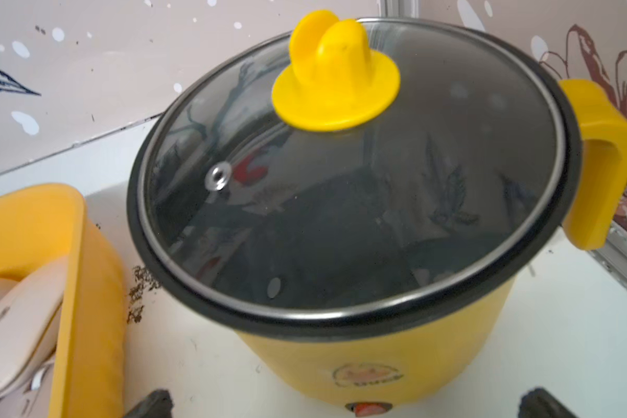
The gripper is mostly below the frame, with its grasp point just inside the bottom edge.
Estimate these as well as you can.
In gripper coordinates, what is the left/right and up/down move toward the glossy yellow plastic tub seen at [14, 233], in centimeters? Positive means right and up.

-23.4, -3.7

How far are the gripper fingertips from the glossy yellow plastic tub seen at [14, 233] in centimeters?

27.9

